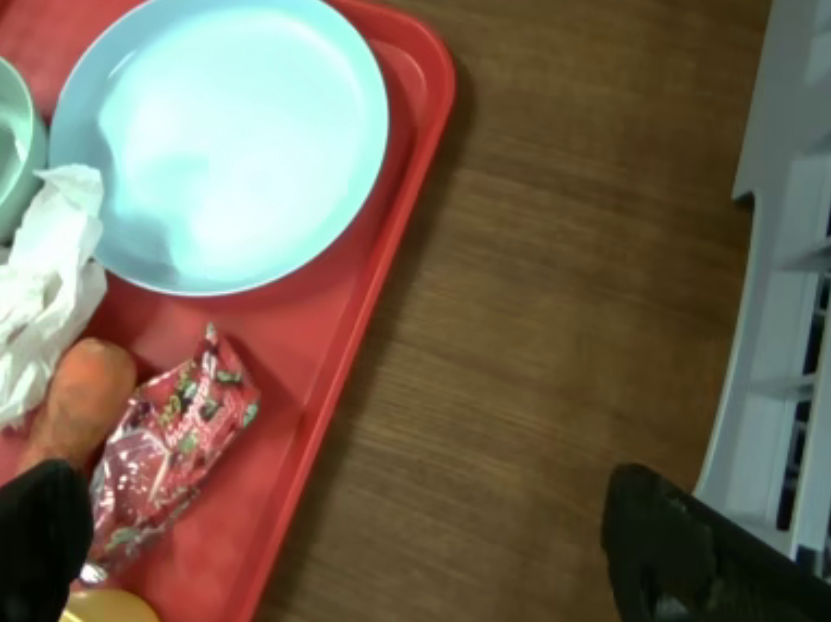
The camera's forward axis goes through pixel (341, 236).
Query: Please determine the vector pointing from the gripper's fingertips to the carrot, with components in millimeters along the camera axes (x right, y down, z forward).
Result: -114, 31, 230
Query: How is the wrapper positioned relative to the gripper's fingertips? Answer with x, y, z in millimeters, where the camera axes are x right, y down, z forward.
Result: -72, 48, 241
